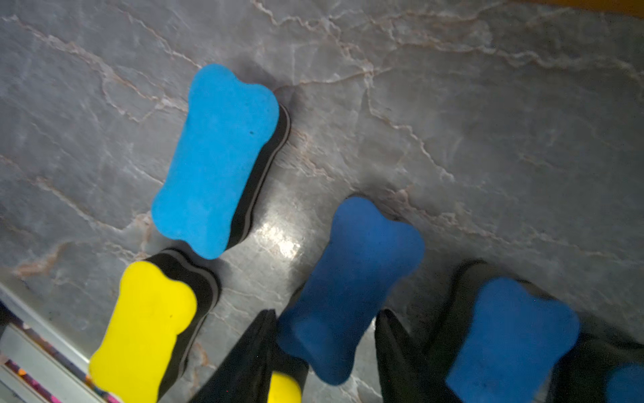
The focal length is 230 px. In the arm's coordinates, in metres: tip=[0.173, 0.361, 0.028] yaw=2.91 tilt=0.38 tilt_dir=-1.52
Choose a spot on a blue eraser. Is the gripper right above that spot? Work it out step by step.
Blue eraser: pixel (235, 128)
Going straight down, the gripper lands at: (324, 325)
Offset right in the image: about -0.036 m
Offset up in the image: about 0.076 m
Image right, in the arm's axes = (cos(yaw), sin(yaw)) = (cos(2.91), sin(2.91)) = (-0.973, 0.230)
Image up, in the arm's axes = (-sin(yaw), cos(yaw)) = (-0.230, -0.973)
Move = offset right * image right + offset up * image up = -0.036 * (-0.973, 0.230) + 0.076 * (-0.230, -0.973) = (0.018, -0.082) m
Goal = tip + move = (0.173, 0.361) + (0.018, -0.082) = (0.191, 0.279) m
Length of the move = sqrt(0.018^2 + (-0.082)^2) = 0.084 m
Lined up (within 0.02 m)? 0.084 >= 0.02, so no
